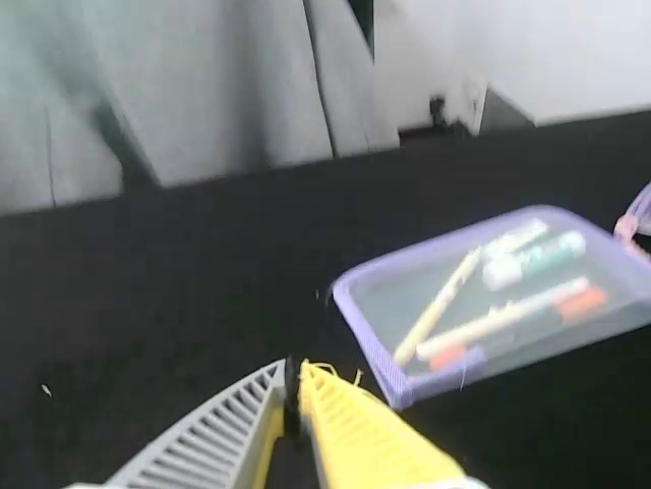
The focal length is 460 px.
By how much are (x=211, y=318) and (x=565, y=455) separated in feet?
0.80

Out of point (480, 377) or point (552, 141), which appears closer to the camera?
point (480, 377)

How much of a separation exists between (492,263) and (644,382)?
12.0 centimetres

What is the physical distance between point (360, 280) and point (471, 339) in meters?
0.09

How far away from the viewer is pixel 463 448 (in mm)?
266

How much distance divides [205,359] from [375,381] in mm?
118

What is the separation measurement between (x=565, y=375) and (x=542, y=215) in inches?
5.68

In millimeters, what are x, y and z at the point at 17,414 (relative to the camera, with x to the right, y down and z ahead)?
(-199, 118, 310)

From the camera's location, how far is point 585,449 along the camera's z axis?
0.26m

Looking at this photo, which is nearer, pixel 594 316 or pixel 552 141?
pixel 594 316

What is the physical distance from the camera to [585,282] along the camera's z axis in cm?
33.5

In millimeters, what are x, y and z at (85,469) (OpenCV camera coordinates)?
(-137, 138, 277)

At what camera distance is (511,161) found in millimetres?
431

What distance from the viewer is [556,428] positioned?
26.9 cm

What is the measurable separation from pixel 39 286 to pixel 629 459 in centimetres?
43.0

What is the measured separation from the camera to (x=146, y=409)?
300mm

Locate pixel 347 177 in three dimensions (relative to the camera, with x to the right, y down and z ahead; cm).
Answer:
(3.1, -5.7, 43.8)

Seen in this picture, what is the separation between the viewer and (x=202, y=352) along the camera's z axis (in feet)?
1.07

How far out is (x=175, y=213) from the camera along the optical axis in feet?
1.42

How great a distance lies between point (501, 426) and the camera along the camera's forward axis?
0.27 m

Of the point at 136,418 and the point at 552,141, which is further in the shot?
the point at 552,141
